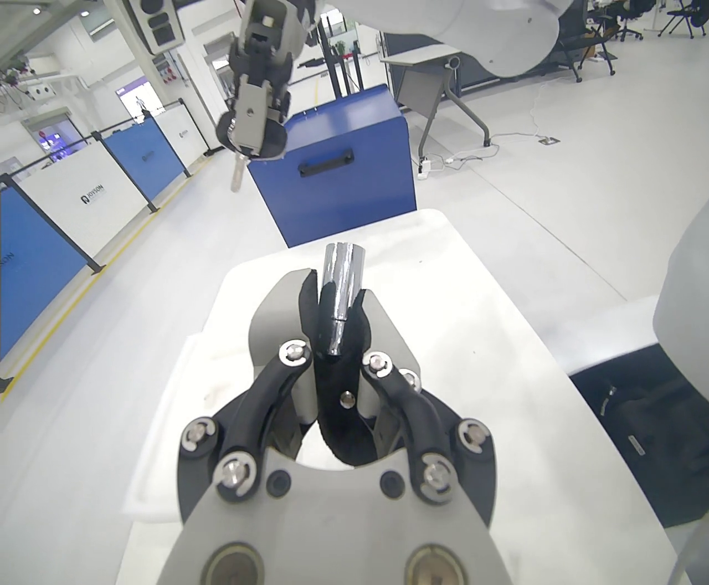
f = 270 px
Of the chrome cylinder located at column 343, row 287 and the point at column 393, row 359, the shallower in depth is the point at column 393, row 359.
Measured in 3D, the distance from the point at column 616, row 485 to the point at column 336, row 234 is 26.1 inches.
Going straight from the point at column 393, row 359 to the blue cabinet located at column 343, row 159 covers 25.1 inches.
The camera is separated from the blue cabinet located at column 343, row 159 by 24.6 inches.
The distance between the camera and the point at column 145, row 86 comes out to 175.7 inches.
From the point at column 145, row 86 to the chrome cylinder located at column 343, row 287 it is 266.4 inches.
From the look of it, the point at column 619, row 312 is 23.9 inches from the camera.
